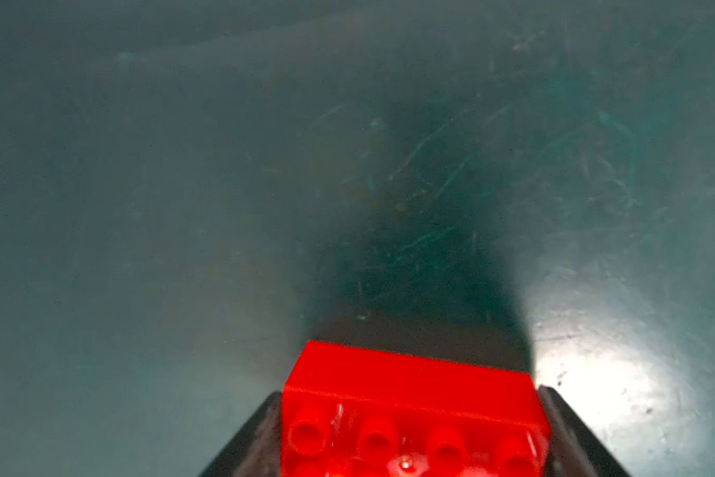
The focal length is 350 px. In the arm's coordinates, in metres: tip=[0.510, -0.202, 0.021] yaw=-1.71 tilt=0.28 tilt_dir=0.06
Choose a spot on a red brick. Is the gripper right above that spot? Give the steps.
Red brick: at (413, 434)
Going straight down, the gripper lands at: (409, 418)
Offset right in the picture: about 0.001 m
Offset up in the picture: about 0.007 m (as if seen from straight overhead; perspective puts the point's pixel below the landing spot)
Picture right, in the arm's axes = (cos(yaw), sin(yaw)) = (cos(-1.71), sin(-1.71)) = (-0.139, -0.990)
Picture up, in the arm's axes = (-sin(yaw), cos(yaw)) = (0.990, -0.139)
Move = offset right * picture right + offset up * picture up = 0.001 * (-0.139, -0.990) + 0.007 * (0.990, -0.139) = (0.007, -0.002) m
New position = tip + move = (0.510, -0.202) + (0.007, -0.002) = (0.517, -0.204) m
Length of the move = sqrt(0.007^2 + (-0.002)^2) = 0.007 m
Lined up (within 0.02 m)? 0.007 < 0.02, so yes
